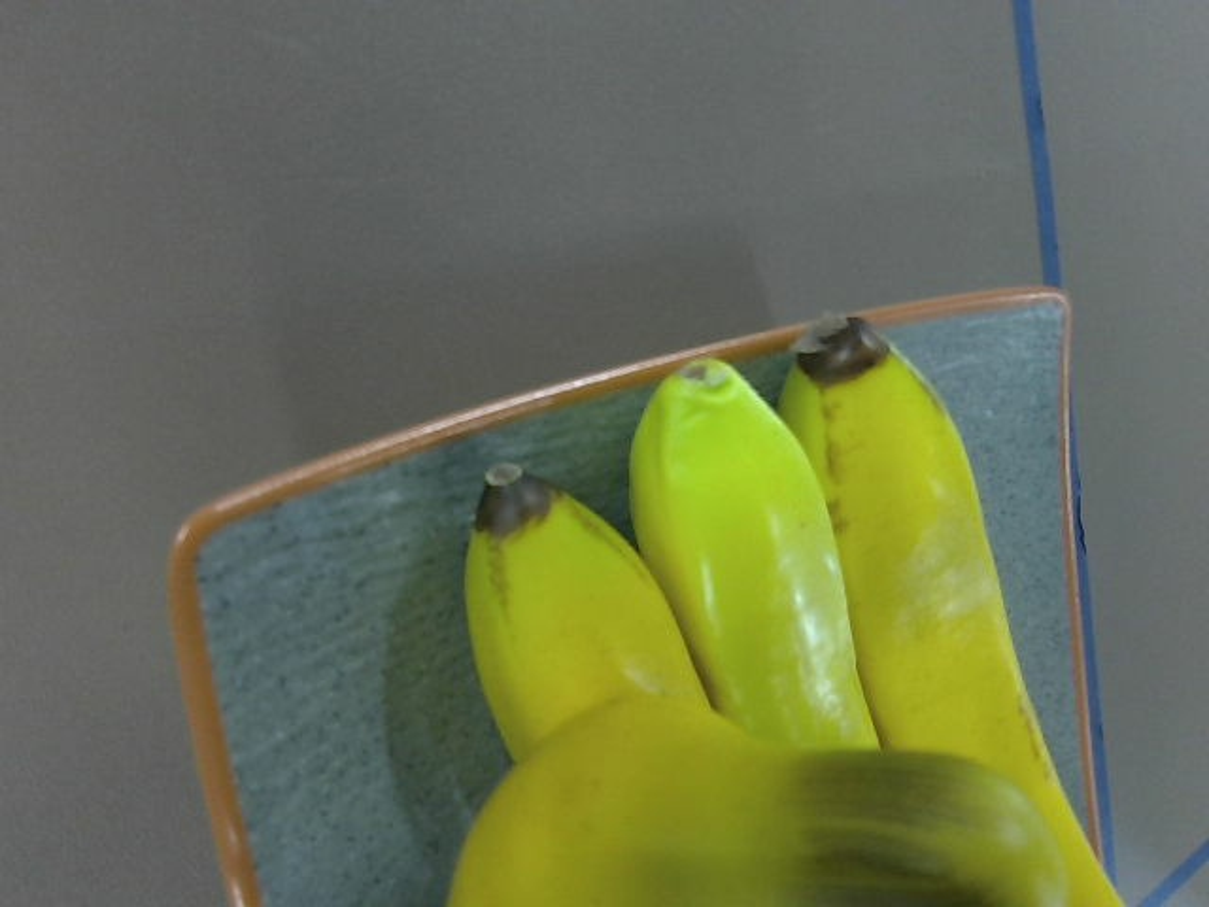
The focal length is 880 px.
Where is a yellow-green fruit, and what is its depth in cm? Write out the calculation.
Location: (648, 804)
Edges: (488, 802), (1028, 802)
Apparent span = 1028 - 488 = 540 px
Physical span ≈ 7.1 cm
Distance from the camera = focal length · physical span / apparent span = 880 · 7.1 / 540 = 11.6 cm
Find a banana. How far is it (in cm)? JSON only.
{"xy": [875, 429], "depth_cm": 16.2}
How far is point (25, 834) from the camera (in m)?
0.17
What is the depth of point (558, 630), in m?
0.13
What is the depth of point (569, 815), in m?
0.12
